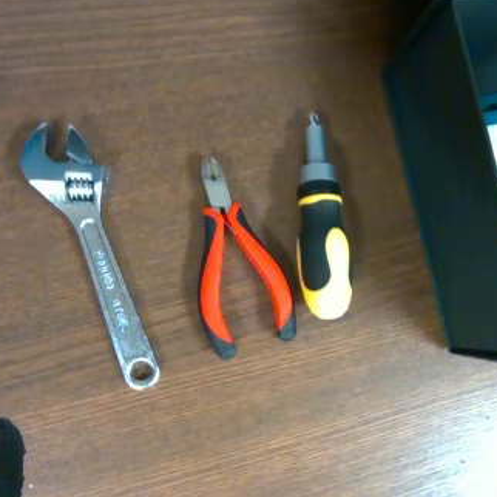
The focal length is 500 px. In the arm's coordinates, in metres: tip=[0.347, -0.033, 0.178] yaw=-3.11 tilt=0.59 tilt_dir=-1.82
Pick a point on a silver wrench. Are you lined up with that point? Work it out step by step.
Silver wrench: at (71, 182)
Spot straight below the gripper: (234, 366)
Gap right in the picture ~ -0.088 m
Gap up in the picture ~ 0.096 m
Picture right, in the arm's axes = (cos(yaw), sin(yaw)) = (cos(-3.11), sin(-3.11)) = (-1.000, -0.032)
Picture up, in the arm's axes = (-sin(yaw), cos(yaw)) = (0.032, -1.000)
Move = gap right * picture right + gap up * picture up = -0.088 * (-1.000, -0.032) + 0.096 * (0.032, -1.000) = (0.091, -0.093) m
New position = tip + move = (0.347, -0.033) + (0.091, -0.093) = (0.438, -0.126) m
Length of the move = sqrt(0.091**2 + (-0.093)**2) = 0.130 m
Lined up (within 0.02 m)? 0.130 >= 0.02, so no
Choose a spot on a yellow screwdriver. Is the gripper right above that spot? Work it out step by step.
Yellow screwdriver: at (321, 246)
Spot straight below the gripper: (234, 366)
Gap right in the picture ~ 0.043 m
Gap up in the picture ~ 0.066 m
Picture right, in the arm's axes = (cos(yaw), sin(yaw)) = (cos(-3.11), sin(-3.11)) = (-1.000, -0.032)
Picture up, in the arm's axes = (-sin(yaw), cos(yaw)) = (0.032, -1.000)
Move = gap right * picture right + gap up * picture up = 0.043 * (-1.000, -0.032) + 0.066 * (0.032, -1.000) = (-0.041, -0.067) m
New position = tip + move = (0.347, -0.033) + (-0.041, -0.067) = (0.306, -0.100) m
Length of the move = sqrt((-0.041)**2 + (-0.067)**2) = 0.079 m
Lined up (within 0.02 m)? 0.079 >= 0.02, so no
